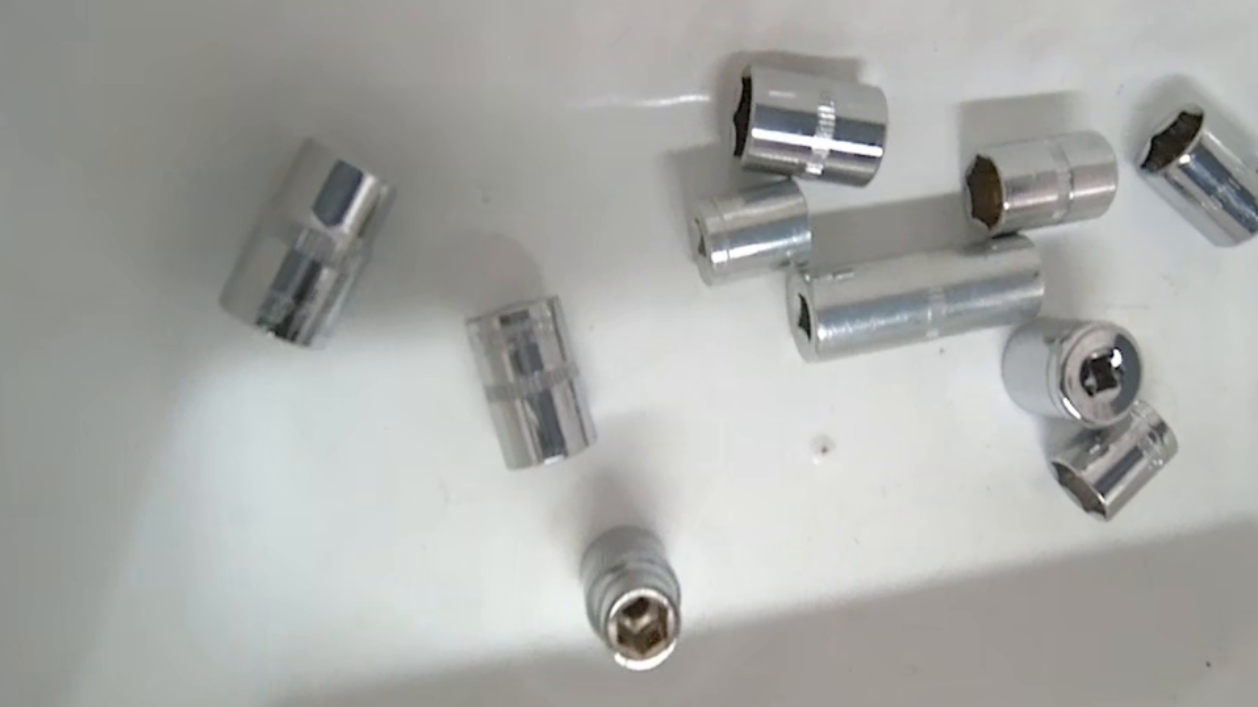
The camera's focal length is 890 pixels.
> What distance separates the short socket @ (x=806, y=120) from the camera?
It's about 152 mm away.
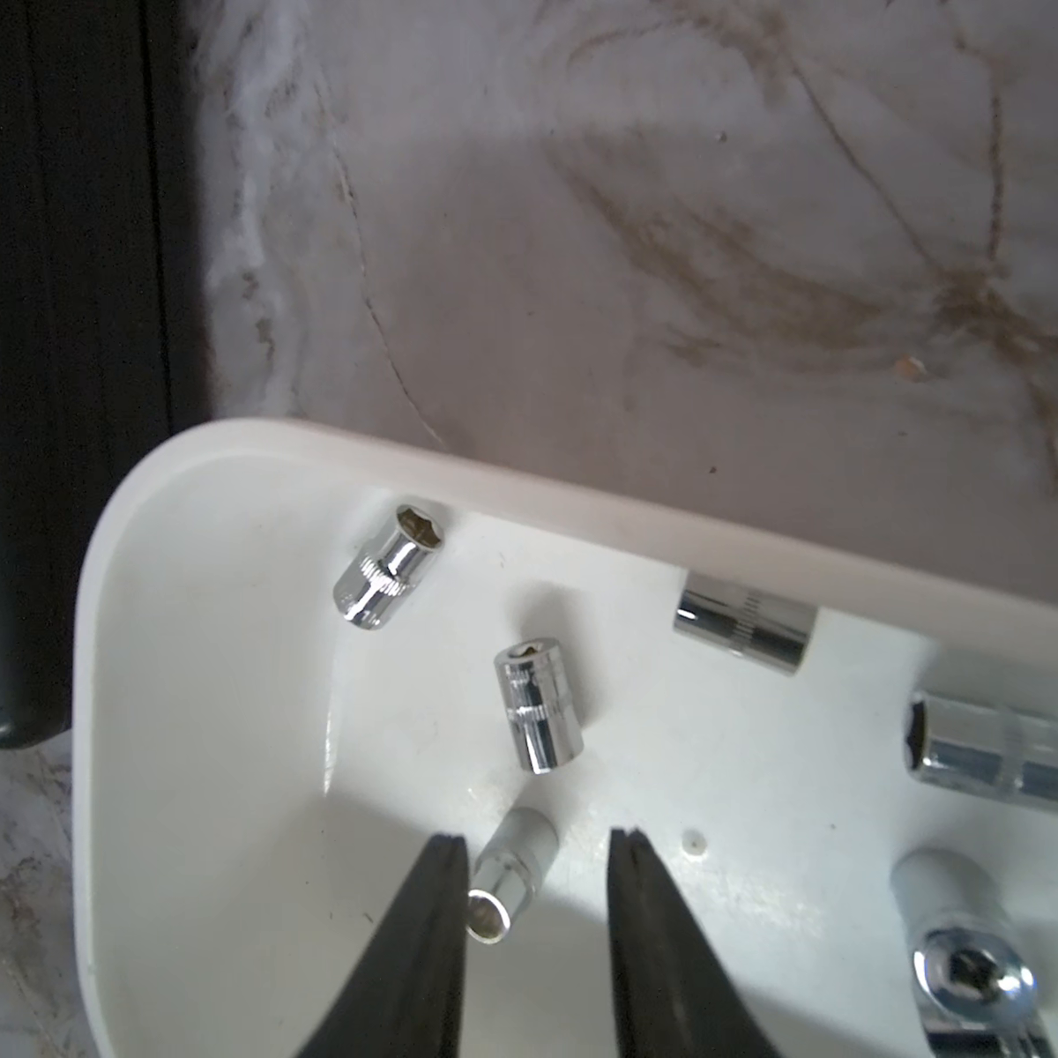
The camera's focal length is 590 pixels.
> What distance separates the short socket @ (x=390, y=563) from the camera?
It's about 147 mm away.
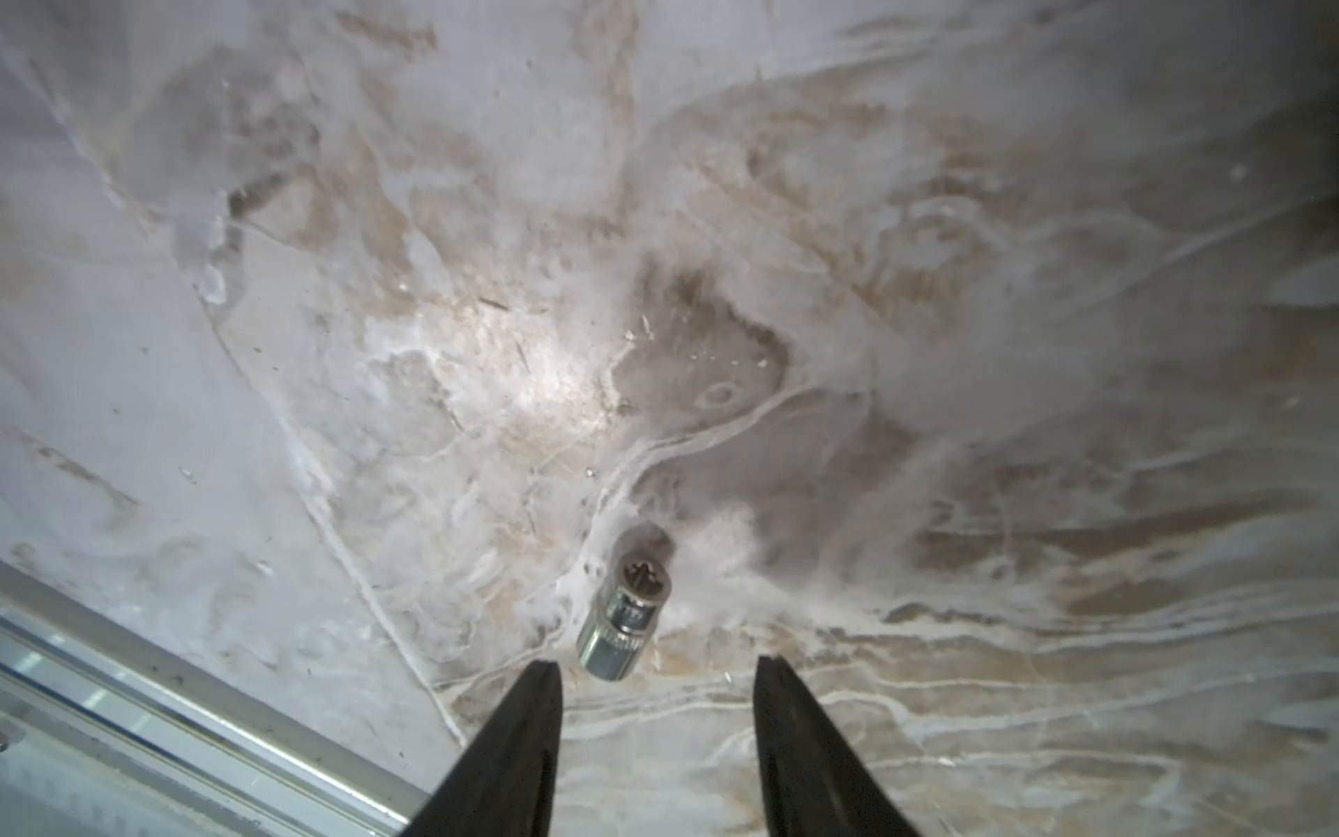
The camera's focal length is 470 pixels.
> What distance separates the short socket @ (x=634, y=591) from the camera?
It's about 105 mm away.
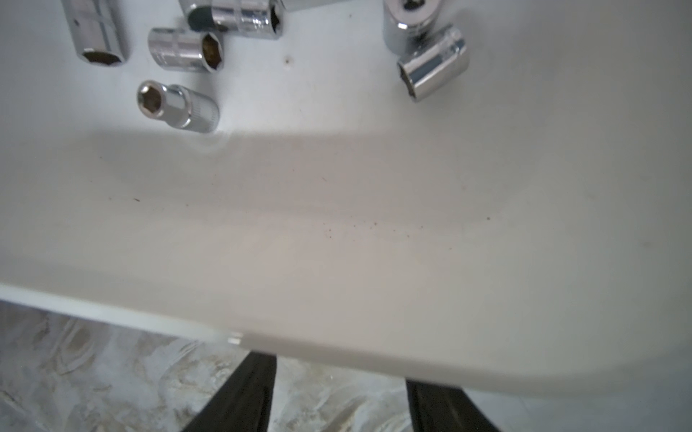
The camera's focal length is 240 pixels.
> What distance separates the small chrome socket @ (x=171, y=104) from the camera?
It's about 95 mm away.
